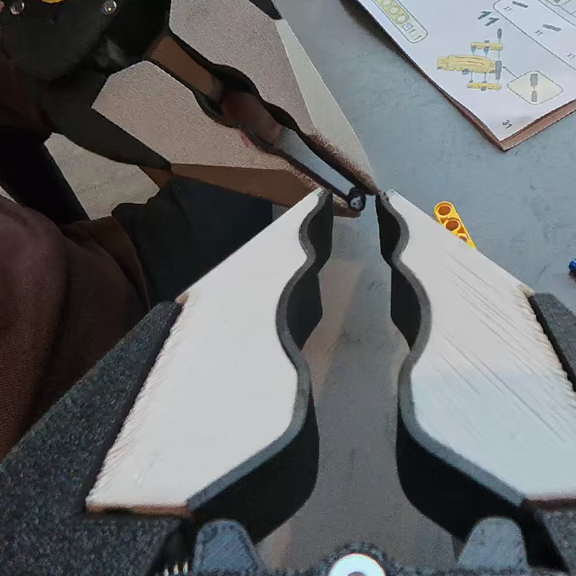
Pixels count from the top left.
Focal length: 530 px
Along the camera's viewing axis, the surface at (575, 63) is 0.21 m out.
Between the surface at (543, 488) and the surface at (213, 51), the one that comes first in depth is the surface at (543, 488).
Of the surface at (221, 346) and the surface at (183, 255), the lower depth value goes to the surface at (221, 346).
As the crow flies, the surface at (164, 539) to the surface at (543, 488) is 0.04 m.
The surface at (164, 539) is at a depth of 0.06 m.
